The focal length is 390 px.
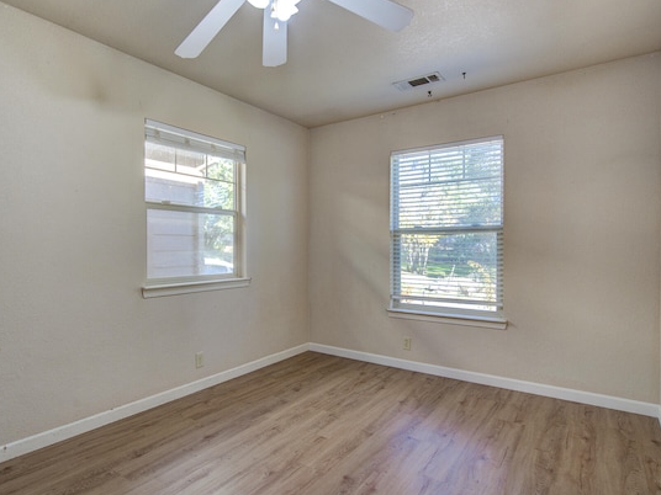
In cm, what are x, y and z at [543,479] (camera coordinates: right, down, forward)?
(111, 122, 211)

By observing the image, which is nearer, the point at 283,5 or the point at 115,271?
the point at 283,5

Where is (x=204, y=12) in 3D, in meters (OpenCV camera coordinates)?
(-0.74, -1.37, 2.25)

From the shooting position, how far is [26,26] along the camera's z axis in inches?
86.8

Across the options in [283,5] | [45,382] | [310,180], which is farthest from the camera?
[310,180]

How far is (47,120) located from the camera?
7.59ft

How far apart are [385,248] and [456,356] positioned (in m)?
1.23

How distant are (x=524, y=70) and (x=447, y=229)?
140cm

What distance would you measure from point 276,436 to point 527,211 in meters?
2.62

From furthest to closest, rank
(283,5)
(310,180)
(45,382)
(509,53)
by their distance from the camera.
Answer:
(310,180) → (509,53) → (45,382) → (283,5)

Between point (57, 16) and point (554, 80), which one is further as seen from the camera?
point (554, 80)

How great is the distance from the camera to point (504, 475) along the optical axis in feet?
6.98

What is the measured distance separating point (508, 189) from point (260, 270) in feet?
7.81

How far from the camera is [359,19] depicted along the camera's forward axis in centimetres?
233

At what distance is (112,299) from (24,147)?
1.09 metres

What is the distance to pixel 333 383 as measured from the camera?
11.4ft

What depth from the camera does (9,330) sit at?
2.14 m

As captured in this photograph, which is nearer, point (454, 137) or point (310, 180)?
point (454, 137)

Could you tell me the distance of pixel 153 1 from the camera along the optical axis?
2131 millimetres

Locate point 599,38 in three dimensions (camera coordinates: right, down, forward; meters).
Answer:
(1.76, -1.37, 2.66)

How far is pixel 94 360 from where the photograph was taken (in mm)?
2512

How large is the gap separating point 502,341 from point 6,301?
3.60 metres

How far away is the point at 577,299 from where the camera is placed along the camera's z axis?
313 cm
